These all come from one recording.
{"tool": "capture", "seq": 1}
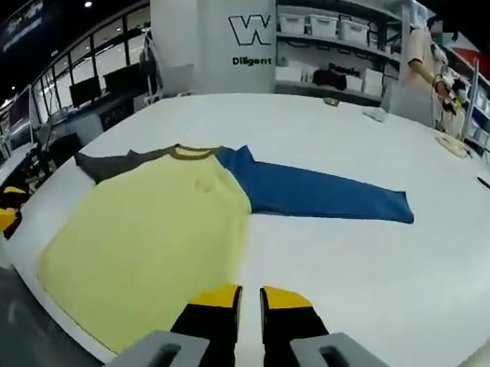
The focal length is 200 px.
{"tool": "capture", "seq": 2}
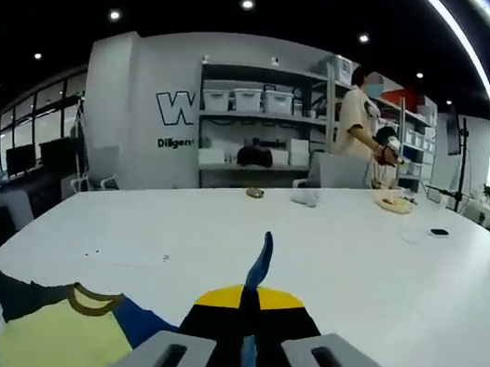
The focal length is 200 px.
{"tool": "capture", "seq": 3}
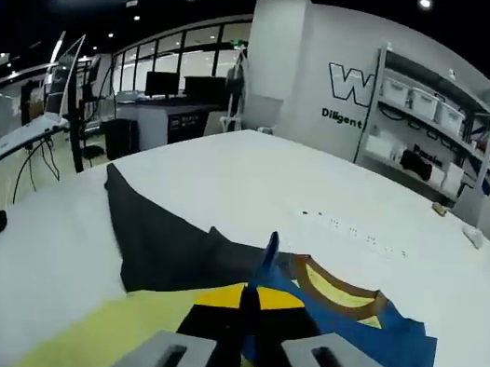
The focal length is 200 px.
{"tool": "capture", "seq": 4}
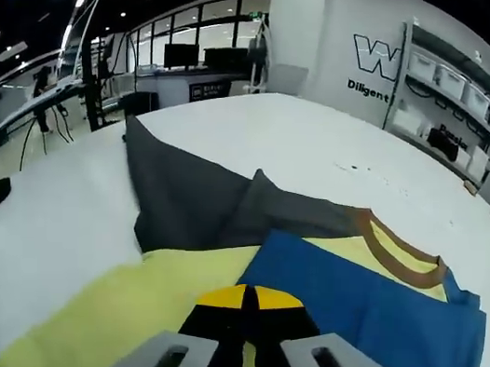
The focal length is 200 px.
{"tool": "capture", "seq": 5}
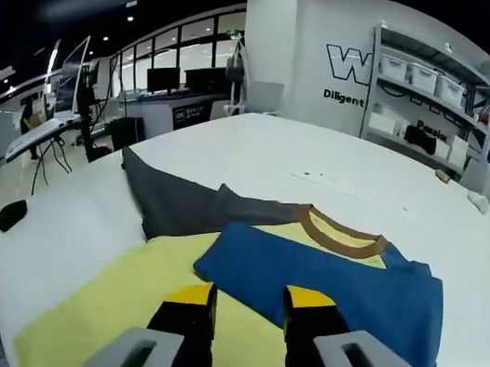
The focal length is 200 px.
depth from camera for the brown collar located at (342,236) 22.7 centimeters.
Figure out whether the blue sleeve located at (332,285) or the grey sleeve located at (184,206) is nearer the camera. The blue sleeve.
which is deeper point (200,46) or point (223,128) Point (200,46).
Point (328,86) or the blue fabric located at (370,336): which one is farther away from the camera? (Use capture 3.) Point (328,86).
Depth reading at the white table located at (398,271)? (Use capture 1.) 18.5 centimeters.
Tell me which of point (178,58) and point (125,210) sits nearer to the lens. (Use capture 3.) Point (125,210).
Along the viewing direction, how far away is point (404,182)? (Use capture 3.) 172.9 centimeters.
